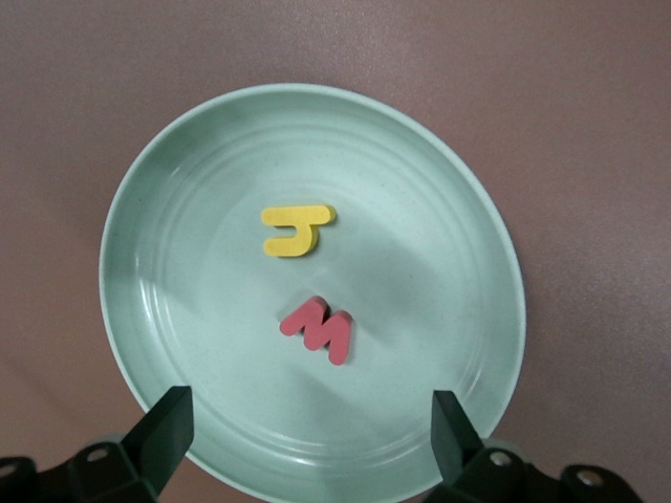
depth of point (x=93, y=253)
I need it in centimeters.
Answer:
It's about 23.5 centimeters away.
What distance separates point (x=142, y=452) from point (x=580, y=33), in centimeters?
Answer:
About 21.3 centimeters apart.
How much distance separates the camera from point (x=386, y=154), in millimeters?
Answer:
Around 175 millimeters.
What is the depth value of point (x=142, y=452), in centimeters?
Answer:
Looks like 11.4 centimeters.
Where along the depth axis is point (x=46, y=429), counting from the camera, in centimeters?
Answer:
27.4 centimeters.
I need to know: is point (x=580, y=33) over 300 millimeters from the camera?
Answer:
No.
